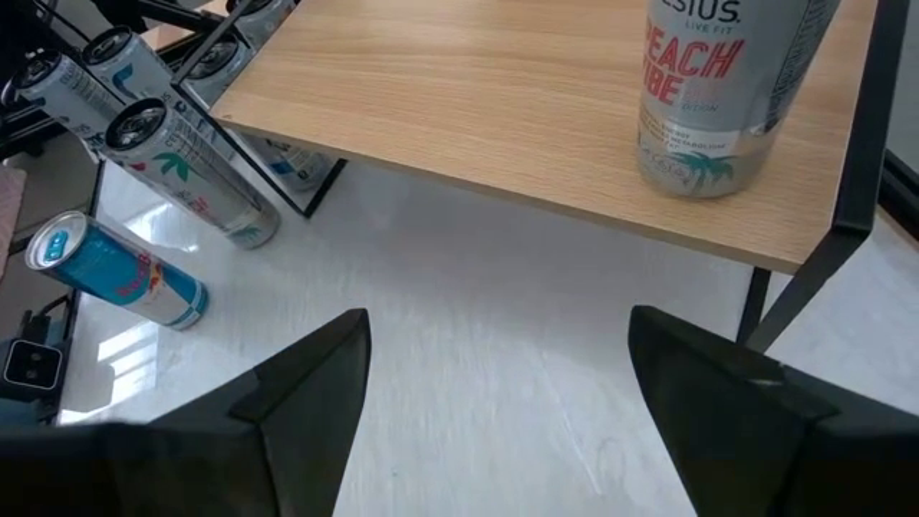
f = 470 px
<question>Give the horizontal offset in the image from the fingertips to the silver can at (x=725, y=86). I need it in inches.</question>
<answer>right 3.3 in</answer>
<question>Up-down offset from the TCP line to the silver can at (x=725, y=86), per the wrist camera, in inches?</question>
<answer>up 2.2 in</answer>
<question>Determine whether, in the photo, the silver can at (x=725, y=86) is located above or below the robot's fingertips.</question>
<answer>above</answer>
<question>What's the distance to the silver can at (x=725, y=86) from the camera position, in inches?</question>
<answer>approximately 6.3 in</answer>
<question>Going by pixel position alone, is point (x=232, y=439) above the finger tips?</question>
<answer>no</answer>
